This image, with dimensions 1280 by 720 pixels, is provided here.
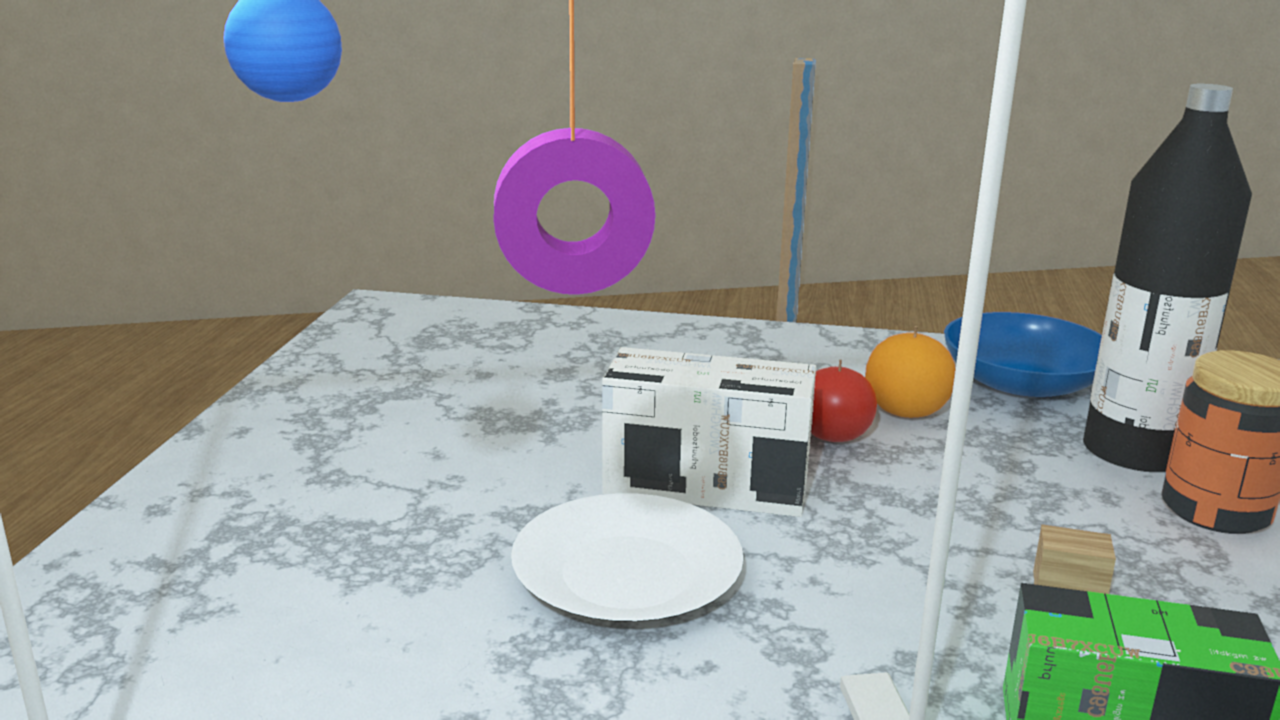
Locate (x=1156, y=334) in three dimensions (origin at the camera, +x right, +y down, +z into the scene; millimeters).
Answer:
(413, -20, 912)

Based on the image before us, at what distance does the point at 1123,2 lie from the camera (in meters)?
3.969

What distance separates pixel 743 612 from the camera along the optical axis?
2.507 feet

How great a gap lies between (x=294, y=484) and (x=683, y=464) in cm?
31.3

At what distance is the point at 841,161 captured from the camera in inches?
156.56

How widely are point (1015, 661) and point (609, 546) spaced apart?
29.7 cm

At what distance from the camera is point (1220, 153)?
0.867m

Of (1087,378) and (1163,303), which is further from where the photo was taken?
(1087,378)

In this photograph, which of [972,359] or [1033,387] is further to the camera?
[1033,387]

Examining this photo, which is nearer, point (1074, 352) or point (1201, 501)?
point (1201, 501)

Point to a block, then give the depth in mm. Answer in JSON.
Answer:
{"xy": [1074, 559], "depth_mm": 768}

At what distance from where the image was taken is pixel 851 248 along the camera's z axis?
4.115m

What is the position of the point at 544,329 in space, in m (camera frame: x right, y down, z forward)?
(-0.103, -0.033, 1.234)

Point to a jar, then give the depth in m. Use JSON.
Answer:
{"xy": [1227, 444], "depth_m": 0.837}

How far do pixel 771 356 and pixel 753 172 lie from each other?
2836 millimetres

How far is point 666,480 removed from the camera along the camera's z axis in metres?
0.889

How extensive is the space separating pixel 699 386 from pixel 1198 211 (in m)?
0.403

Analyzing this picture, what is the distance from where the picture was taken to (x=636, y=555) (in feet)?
2.686

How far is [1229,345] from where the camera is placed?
11.938ft
